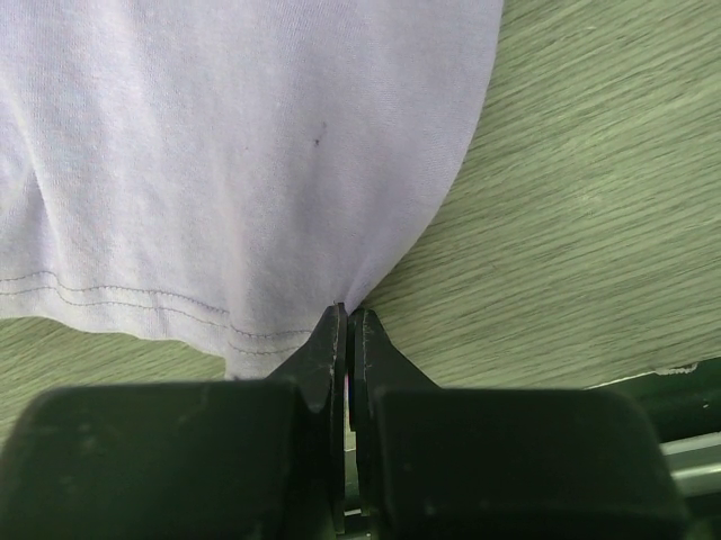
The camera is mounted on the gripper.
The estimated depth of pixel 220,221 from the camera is 6.0 in.
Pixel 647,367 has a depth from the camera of 5.6 in.
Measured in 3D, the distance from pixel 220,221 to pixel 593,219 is 4.7 in.
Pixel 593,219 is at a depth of 5.2 in.
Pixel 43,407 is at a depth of 1.3 in.
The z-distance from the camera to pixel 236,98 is 5.4 in.
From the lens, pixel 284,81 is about 5.2 in away.
